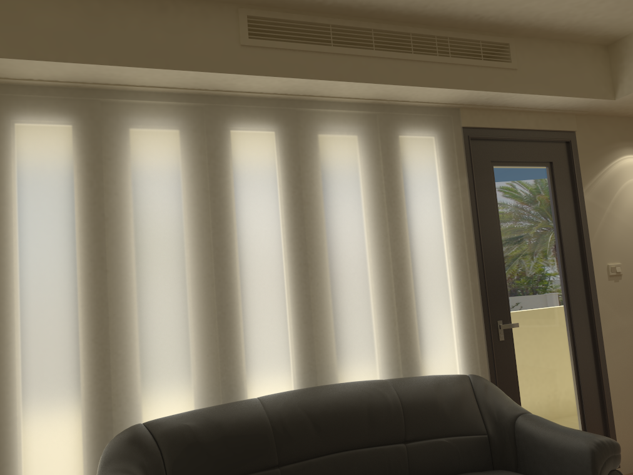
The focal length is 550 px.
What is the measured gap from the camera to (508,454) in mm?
2979

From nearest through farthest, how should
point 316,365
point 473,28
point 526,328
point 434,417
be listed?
point 434,417, point 316,365, point 473,28, point 526,328

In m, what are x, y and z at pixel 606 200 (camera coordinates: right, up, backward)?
(2.17, 0.28, -4.14)

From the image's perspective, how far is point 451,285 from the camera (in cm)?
356

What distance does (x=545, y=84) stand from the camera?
3.68 meters

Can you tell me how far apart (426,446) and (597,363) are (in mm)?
1794

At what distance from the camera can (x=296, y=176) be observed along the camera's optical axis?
328cm

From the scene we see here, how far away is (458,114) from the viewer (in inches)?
148

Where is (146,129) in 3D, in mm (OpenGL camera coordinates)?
(-926, 588, -3016)

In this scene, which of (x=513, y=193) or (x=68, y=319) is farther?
(x=513, y=193)

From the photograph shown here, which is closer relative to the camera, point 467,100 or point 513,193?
point 467,100

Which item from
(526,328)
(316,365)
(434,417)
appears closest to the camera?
(434,417)

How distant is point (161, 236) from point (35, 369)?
0.88 meters

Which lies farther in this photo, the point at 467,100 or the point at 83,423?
the point at 467,100

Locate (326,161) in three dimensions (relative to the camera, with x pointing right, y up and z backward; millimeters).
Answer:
(63, 463, -3366)

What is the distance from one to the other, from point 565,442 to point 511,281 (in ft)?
4.41

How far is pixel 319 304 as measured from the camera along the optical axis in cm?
323

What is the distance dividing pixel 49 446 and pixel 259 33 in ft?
7.71

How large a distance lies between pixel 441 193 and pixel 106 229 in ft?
6.76

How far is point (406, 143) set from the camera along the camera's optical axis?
11.7ft

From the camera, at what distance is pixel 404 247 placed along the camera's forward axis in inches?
137

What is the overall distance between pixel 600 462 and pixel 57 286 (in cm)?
270

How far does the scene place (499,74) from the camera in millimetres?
3558
